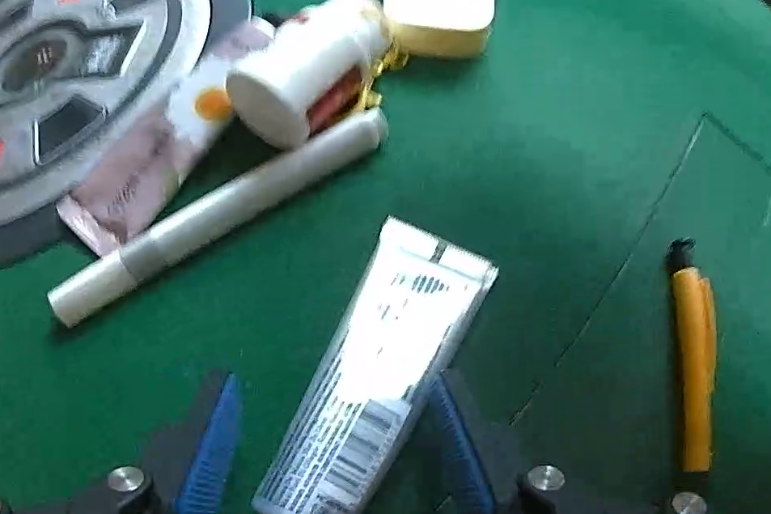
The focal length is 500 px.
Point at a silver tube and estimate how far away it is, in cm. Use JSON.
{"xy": [375, 384], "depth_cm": 12.1}
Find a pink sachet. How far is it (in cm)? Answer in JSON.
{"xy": [169, 160], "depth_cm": 16.1}
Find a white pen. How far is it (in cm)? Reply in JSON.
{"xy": [218, 217], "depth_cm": 15.3}
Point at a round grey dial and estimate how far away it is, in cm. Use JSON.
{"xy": [55, 87], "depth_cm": 19.6}
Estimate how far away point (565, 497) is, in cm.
7.0
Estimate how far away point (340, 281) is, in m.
0.150
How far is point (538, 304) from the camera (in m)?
0.143
